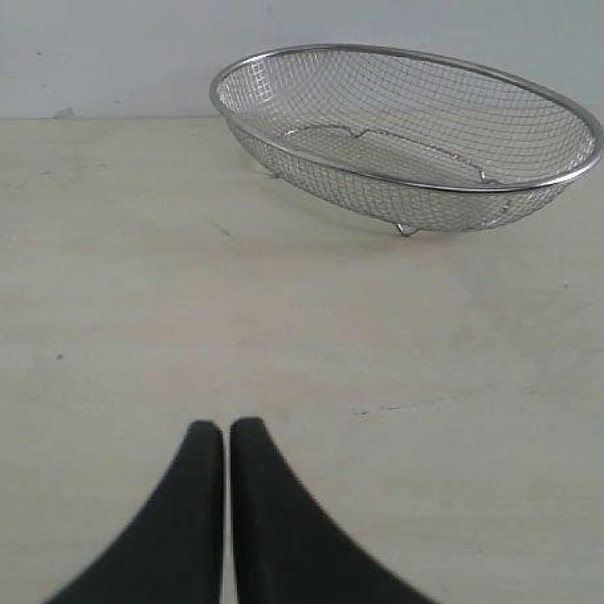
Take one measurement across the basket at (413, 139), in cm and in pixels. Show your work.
Real size ≈ 28.2 cm
Opposite edges: (212, 100), (577, 177)
Apparent size = √((577 - 212)² + (177 - 100)²) = 373 px
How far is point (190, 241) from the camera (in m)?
0.49
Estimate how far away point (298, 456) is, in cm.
32.5
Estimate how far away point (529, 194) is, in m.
0.40
